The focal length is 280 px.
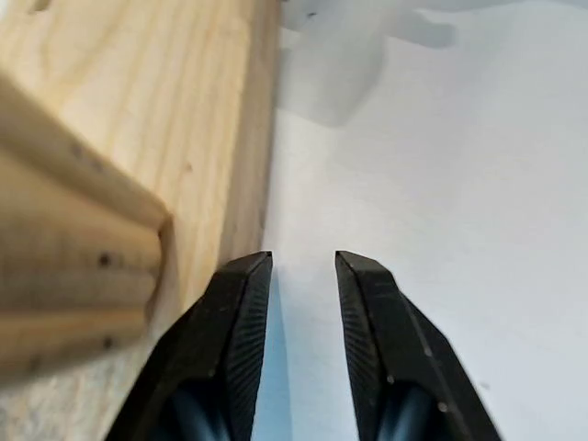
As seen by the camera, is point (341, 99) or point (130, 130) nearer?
point (130, 130)

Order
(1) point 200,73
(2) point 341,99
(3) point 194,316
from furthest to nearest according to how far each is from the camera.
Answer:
(2) point 341,99, (1) point 200,73, (3) point 194,316

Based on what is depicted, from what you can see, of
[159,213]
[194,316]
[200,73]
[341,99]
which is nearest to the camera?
[194,316]

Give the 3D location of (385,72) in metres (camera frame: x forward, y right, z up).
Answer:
(0.156, 0.048, 0.094)

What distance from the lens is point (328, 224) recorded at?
0.419ft

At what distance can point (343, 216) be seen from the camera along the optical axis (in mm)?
129

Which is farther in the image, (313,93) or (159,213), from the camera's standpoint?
(313,93)

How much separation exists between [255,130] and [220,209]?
0.145 feet

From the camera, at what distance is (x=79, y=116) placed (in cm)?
11.4

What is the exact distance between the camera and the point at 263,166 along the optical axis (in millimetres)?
132

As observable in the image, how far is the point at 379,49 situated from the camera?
0.161 meters

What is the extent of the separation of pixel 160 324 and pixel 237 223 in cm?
4.1

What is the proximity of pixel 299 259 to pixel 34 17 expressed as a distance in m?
0.183

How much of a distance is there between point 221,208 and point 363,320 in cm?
5.8

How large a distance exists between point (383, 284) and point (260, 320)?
3.6 cm

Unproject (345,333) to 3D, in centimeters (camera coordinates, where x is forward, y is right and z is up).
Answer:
(8.0, 1.3, -2.7)

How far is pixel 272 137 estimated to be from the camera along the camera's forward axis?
14.9 centimetres

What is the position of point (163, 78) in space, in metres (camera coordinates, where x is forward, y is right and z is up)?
(0.115, -0.056, 0.067)

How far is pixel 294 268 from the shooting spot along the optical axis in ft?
0.396

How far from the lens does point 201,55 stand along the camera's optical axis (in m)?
0.117

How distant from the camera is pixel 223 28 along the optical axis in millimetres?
121

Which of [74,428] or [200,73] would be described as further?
[200,73]
